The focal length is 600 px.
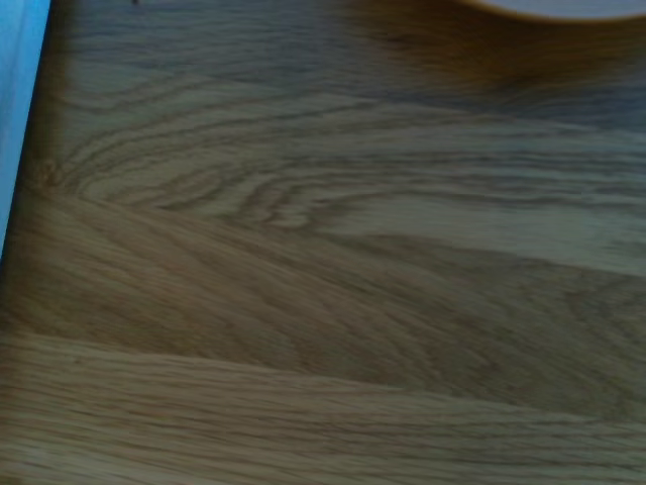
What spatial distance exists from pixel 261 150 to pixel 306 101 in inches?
0.88

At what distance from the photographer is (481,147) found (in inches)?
7.98

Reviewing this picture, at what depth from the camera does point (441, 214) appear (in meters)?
0.20

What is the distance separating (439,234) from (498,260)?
0.02m

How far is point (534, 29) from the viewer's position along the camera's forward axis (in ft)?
0.67

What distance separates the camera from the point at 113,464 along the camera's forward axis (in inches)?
7.93

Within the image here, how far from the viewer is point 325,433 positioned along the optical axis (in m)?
0.20

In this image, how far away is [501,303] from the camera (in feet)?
0.66

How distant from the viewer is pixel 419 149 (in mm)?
203

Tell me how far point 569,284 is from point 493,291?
2.5 centimetres

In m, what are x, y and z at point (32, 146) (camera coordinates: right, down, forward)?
(-0.102, -0.034, 0.208)

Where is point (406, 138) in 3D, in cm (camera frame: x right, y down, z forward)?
(2.5, -3.6, 20.4)

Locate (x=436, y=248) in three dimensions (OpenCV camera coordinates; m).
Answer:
(0.035, 0.001, 0.202)

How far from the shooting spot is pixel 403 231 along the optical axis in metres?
0.20

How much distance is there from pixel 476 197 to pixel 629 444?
9.3 centimetres

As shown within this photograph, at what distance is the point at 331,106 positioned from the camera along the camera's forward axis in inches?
8.07

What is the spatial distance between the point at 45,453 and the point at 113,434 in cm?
2.3
